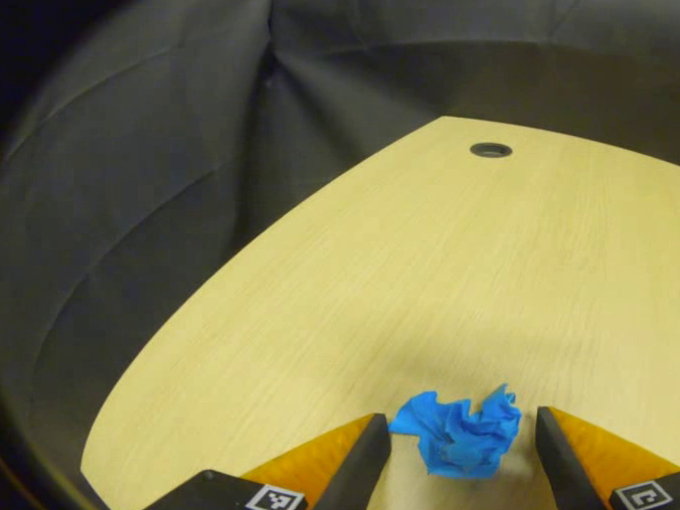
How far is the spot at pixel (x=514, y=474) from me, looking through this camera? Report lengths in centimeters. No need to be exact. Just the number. 9
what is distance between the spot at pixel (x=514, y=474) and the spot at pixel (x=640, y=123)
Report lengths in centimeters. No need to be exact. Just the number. 51
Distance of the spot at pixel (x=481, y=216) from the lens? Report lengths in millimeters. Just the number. 235
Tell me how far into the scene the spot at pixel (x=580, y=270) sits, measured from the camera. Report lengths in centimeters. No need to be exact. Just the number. 16
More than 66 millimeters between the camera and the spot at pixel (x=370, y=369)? yep
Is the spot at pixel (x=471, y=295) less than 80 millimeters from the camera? nope
